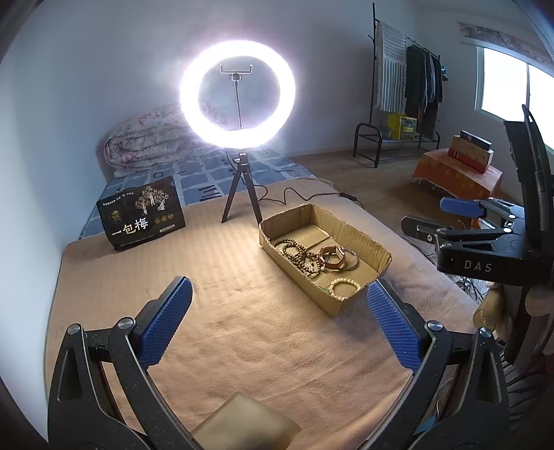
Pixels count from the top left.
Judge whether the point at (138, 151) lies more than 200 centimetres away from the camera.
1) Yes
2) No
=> 2
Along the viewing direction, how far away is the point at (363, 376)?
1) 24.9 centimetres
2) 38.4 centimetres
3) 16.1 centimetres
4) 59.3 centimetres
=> 1
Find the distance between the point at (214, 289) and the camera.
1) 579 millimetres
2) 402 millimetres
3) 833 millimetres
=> 2
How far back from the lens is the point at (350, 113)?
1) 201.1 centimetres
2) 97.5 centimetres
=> 1
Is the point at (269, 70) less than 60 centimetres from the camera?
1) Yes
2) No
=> 1
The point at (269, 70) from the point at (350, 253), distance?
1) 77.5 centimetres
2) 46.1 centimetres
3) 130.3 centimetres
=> 2
